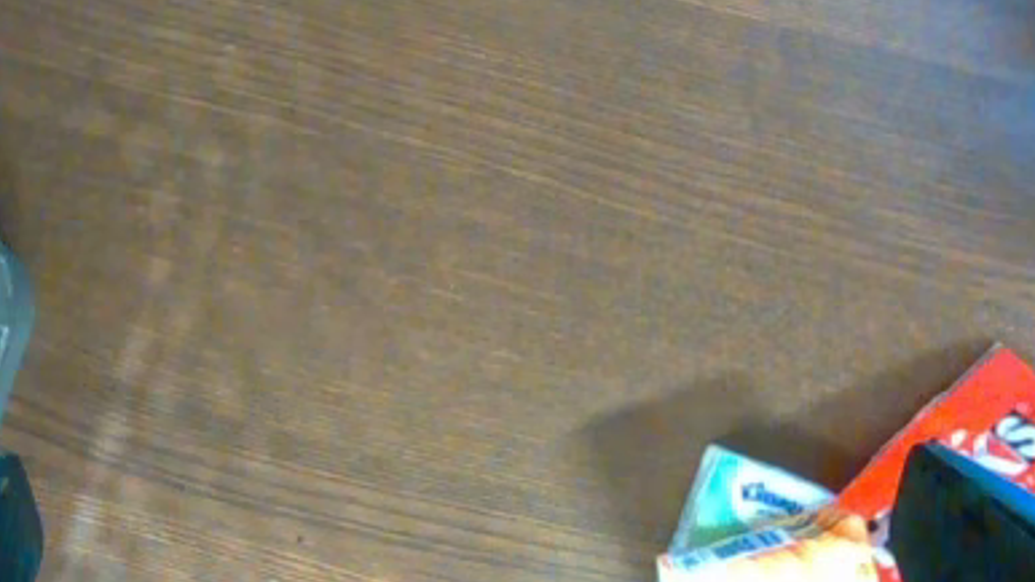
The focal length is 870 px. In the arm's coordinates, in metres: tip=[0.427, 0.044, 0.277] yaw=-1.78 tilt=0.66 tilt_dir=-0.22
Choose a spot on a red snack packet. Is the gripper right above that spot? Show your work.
Red snack packet: at (996, 417)
Where the gripper would land: (463, 402)
Error right in the image ≈ 0.224 m
Error up in the image ≈ -0.004 m
Image right, in the arm's axes = (cos(yaw), sin(yaw)) = (cos(-1.78), sin(-1.78)) = (-0.208, -0.978)
Image up, in the arm's axes = (-sin(yaw), cos(yaw)) = (0.978, -0.208)
Move = error right * image right + error up * image up = 0.224 * (-0.208, -0.978) + (-0.004) * (0.978, -0.208) = (-0.051, -0.218) m
Goal = tip + move = (0.427, 0.044) + (-0.051, -0.218) = (0.376, -0.174) m
Length of the move = sqrt((-0.051)^2 + (-0.218)^2) = 0.224 m
Lined up (within 0.02 m)? 0.224 >= 0.02, so no
